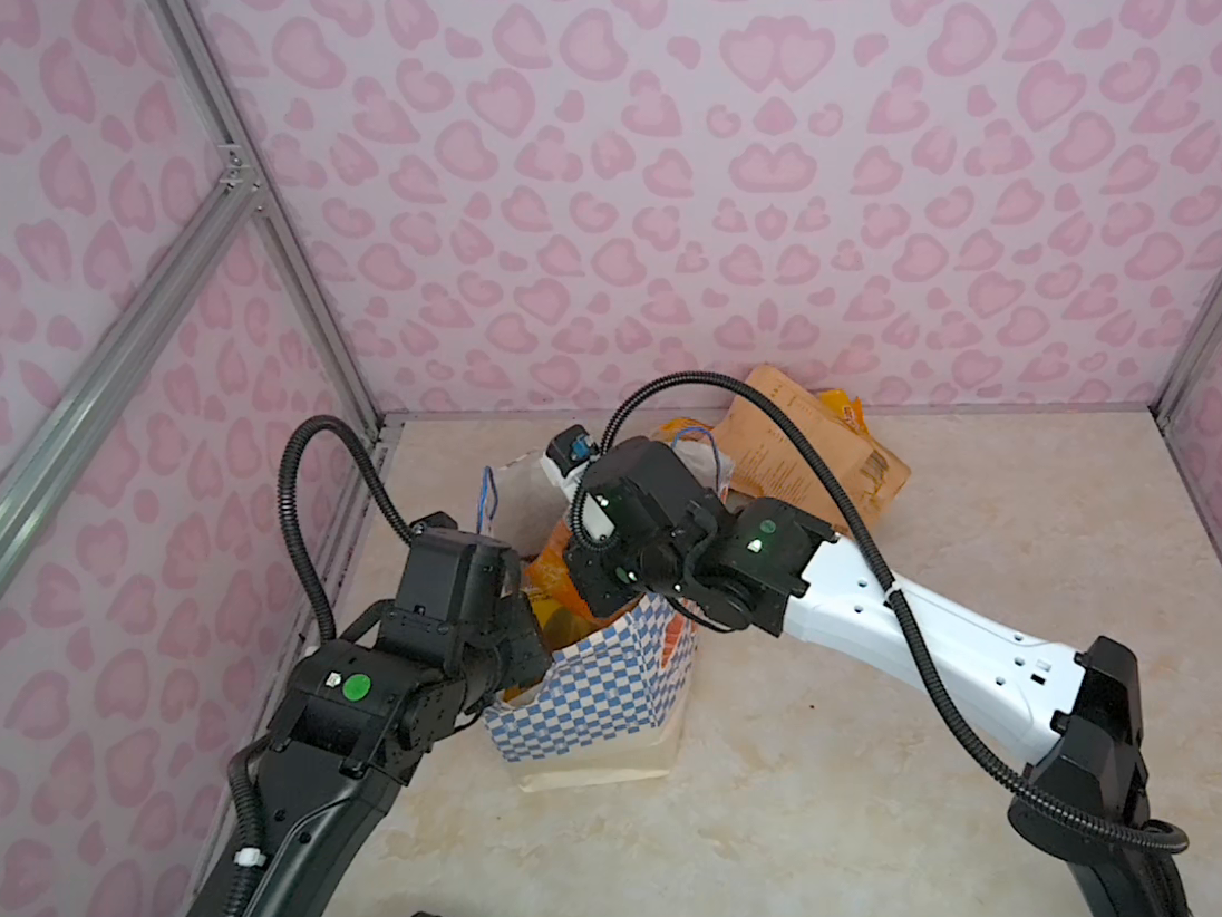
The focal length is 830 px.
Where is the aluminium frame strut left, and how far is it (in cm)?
(180, 273), 80.5 cm
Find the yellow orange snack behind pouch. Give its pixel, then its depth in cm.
(836, 397), 118.4 cm
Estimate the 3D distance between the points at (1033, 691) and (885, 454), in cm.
60.3
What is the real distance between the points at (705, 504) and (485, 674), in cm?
19.2
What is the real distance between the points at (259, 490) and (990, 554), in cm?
90.5
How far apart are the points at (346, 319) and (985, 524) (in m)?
0.900
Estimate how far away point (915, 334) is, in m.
1.164
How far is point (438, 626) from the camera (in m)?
0.520
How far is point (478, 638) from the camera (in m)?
0.597
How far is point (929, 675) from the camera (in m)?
0.483
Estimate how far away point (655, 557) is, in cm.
61.4
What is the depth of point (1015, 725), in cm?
49.7
